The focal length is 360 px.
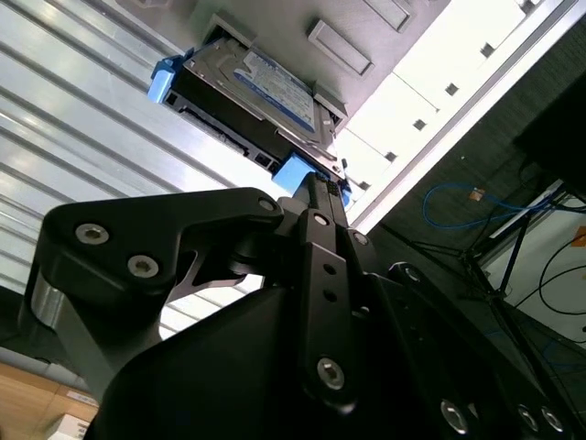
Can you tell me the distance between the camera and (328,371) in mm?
66

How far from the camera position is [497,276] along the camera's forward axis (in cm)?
130.6

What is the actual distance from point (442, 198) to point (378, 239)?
0.914 feet

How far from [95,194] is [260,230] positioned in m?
0.343

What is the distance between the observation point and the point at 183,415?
5.4 cm

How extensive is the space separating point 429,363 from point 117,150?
364 mm

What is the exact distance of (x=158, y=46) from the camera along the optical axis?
30.8 cm

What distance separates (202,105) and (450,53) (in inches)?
9.26

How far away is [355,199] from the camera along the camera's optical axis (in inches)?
15.17

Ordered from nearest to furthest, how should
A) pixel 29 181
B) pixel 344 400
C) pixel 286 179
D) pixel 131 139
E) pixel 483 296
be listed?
1. pixel 344 400
2. pixel 286 179
3. pixel 131 139
4. pixel 29 181
5. pixel 483 296

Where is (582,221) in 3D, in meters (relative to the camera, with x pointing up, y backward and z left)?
(-0.011, -1.202, -0.975)

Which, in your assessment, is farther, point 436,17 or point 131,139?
point 131,139

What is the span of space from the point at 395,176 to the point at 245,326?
322 mm

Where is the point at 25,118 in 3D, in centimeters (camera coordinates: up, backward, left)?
(9.5, -34.4, 25.7)

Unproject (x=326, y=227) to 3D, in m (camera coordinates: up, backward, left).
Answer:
(-0.003, -0.119, -0.011)

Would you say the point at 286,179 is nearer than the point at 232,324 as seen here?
No

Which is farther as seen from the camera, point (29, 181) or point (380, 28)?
point (29, 181)

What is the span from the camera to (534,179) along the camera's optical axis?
1.265 meters

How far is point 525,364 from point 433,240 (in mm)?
537

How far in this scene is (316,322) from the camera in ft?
0.247

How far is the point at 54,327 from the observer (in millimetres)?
78

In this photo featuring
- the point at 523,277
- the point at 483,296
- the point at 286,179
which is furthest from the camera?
the point at 523,277

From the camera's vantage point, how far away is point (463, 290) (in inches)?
58.85
